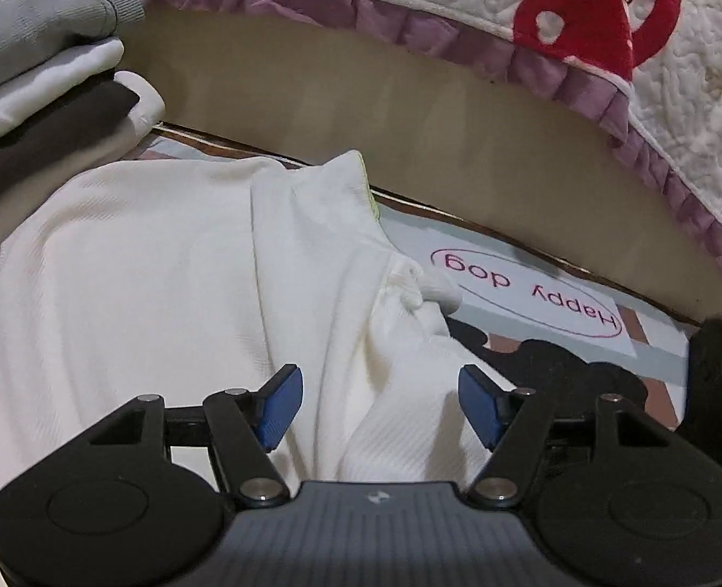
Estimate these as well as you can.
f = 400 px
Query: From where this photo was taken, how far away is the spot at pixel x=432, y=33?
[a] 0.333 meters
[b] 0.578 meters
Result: [a]
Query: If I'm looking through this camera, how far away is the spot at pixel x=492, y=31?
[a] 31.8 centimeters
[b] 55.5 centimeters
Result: [a]
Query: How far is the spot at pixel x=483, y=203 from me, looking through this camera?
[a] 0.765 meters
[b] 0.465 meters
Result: [b]
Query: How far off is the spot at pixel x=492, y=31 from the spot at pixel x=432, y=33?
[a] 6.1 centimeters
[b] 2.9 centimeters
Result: [a]
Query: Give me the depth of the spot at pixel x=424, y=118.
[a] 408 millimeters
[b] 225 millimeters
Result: [a]
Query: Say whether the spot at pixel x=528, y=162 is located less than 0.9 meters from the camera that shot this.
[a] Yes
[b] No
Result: [a]
